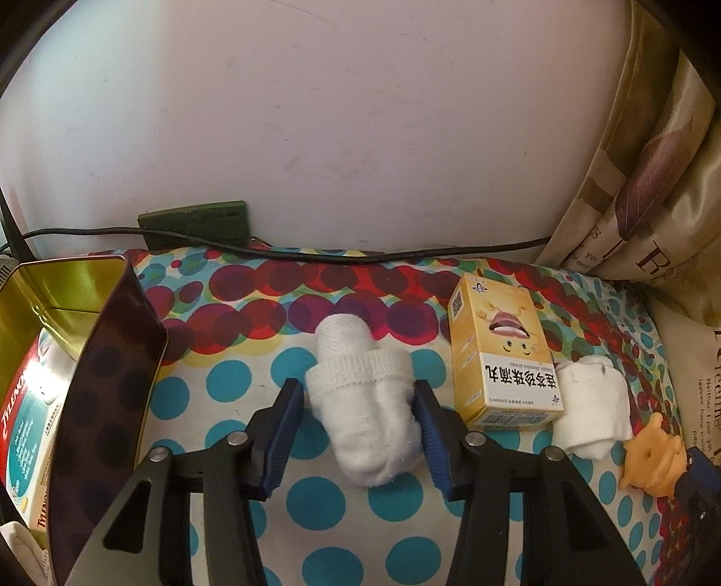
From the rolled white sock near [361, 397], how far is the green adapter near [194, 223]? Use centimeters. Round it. 18 centimeters.
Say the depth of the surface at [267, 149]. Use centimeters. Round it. 15 centimeters.
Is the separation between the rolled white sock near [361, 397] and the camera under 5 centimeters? No.
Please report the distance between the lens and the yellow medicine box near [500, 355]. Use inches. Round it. 5 inches.
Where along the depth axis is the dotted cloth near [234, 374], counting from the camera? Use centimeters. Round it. 13 centimeters.
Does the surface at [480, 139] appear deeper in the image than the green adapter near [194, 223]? No.
